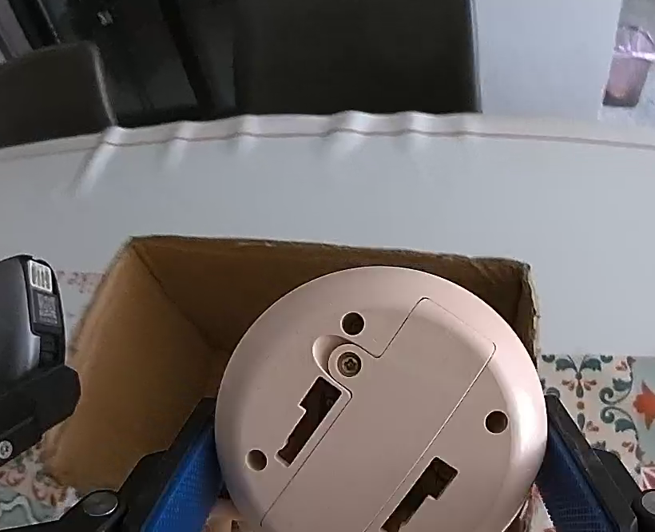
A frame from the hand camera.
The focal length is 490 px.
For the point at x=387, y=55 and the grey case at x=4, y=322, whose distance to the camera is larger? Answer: point at x=387, y=55
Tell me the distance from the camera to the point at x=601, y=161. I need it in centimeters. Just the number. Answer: 45.1
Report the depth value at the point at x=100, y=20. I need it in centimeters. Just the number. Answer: 155.9
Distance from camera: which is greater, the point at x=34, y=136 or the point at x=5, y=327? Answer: point at x=34, y=136
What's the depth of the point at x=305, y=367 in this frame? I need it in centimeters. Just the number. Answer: 9.2
